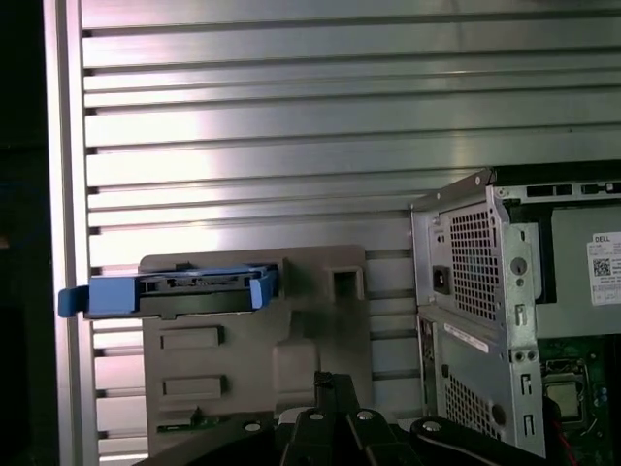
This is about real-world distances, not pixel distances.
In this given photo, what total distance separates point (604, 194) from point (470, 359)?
0.427 feet

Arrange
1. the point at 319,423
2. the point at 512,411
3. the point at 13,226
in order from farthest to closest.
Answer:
1. the point at 13,226
2. the point at 512,411
3. the point at 319,423

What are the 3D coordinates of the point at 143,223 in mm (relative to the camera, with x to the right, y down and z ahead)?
(-166, -14, 378)

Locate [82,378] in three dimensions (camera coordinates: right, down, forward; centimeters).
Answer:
(-22.3, 13.7, 37.1)

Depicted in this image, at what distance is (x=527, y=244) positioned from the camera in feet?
0.693

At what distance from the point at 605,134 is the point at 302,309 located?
0.361m

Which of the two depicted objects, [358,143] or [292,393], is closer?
[292,393]

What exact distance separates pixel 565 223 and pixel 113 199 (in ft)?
1.248

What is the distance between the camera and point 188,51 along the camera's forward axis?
38.4 centimetres

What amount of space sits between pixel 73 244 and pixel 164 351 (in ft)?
0.466

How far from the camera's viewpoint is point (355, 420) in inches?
4.26

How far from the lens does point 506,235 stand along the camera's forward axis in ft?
0.693

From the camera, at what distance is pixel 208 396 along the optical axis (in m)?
0.355

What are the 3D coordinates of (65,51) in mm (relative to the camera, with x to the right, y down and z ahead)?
(-248, -188, 383)

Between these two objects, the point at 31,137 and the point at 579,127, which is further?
the point at 31,137

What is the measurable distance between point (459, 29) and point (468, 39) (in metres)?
0.013

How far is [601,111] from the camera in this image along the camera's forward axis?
39.4cm

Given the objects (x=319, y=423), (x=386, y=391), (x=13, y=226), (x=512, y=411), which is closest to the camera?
(x=319, y=423)

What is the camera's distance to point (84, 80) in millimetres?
381

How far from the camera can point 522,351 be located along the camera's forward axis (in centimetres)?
20.9

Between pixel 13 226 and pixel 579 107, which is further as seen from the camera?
pixel 13 226

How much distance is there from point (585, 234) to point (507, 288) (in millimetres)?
65

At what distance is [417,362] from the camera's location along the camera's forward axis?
1.244ft
